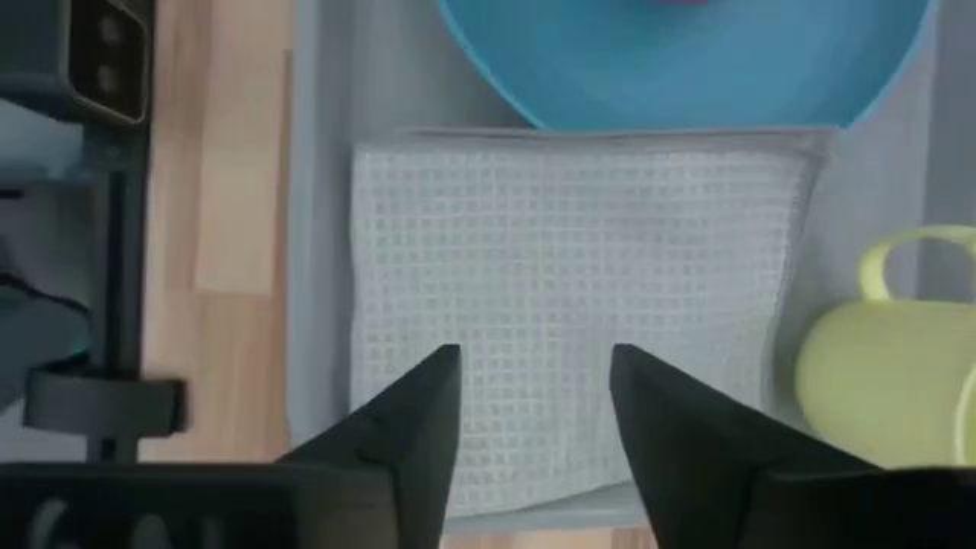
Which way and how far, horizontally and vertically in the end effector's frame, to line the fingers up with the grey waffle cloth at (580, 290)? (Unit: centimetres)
Move the gripper 3.1cm right and 3.1cm down.

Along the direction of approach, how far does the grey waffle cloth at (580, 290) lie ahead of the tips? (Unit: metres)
Around 0.119m to go.

